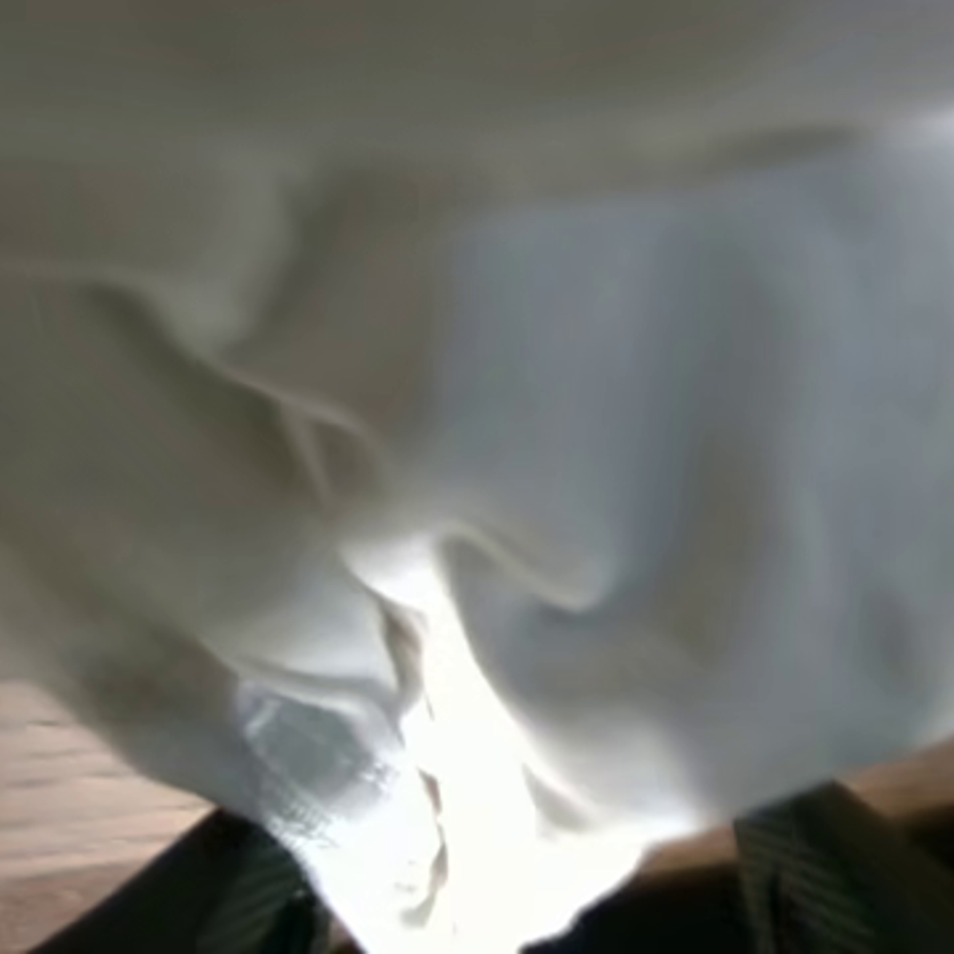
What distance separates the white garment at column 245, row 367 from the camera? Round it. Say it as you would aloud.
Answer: Seven centimetres.
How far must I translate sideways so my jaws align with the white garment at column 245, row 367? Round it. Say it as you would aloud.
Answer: Left: two centimetres.
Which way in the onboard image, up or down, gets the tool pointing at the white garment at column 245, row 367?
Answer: Up.
